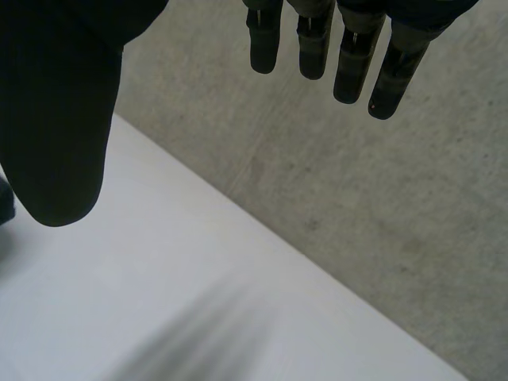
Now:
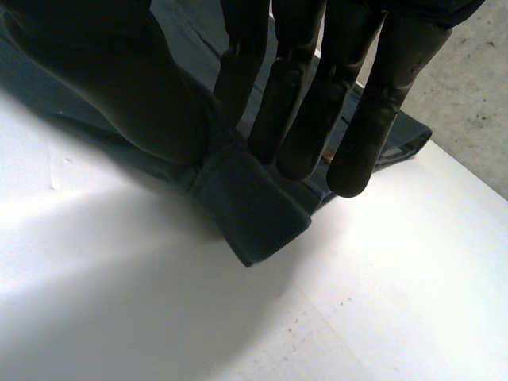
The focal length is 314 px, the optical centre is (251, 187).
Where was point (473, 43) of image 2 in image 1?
[297, 168]
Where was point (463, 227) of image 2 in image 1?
[304, 326]
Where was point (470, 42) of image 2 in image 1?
[295, 167]
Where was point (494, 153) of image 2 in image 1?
[327, 248]
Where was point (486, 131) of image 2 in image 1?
[319, 232]
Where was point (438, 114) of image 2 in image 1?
[285, 220]
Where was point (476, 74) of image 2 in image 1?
[304, 190]
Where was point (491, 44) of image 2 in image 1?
[308, 170]
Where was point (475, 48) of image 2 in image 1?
[300, 172]
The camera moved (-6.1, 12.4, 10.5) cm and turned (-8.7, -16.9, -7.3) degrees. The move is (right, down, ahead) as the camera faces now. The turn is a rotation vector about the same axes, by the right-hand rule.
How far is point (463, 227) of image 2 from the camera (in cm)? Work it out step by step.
Match in image 1: (304, 326)
Lens distortion: small
Corrected for the turn = (304, 326) rotated by (8.7, 16.9, 7.3) degrees = (384, 293)
Shift in x = 384 - 463 = -79 px
Pixels from centre = 384 - 251 = 133 px
Depth = (focal length * move right - pixels from centre * move ahead) / shift = (314 * (-6.1) - 133 * 10.5) / (-79) = (-1915.4 - 1396.5) / (-79) = -3311.9 / (-79) = 41.9 cm
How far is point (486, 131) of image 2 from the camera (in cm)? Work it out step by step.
Match in image 1: (319, 232)
Lens distortion: small
Corrected for the turn = (319, 232) rotated by (8.7, 16.9, 7.3) degrees = (420, 202)
Shift in y = 202 - 131 = 71 px
Pixels from centre = 202 - 187 = 15 px
Depth = (focal length * move down - pixels from centre * move ahead) / shift = (314 * 12.4 - 15 * 10.5) / 71 = (3893.6 - 157.5) / 71 = 3736.1 / 71 = 52.6 cm
